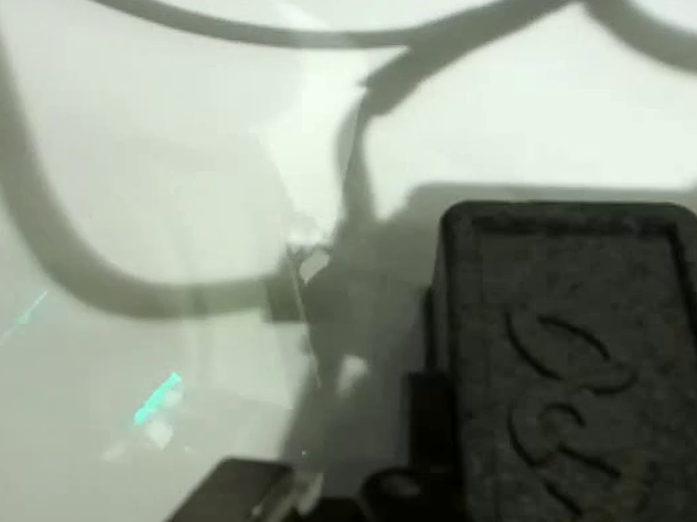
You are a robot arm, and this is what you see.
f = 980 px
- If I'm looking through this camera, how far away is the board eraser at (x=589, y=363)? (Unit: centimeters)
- 15 cm
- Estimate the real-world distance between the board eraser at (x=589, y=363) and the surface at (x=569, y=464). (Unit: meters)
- 0.02 m
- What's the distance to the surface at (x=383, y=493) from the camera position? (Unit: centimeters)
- 12 cm
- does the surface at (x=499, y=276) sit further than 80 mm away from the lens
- yep
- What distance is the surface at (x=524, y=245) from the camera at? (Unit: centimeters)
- 17 cm
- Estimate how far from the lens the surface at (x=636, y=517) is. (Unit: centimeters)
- 13 cm
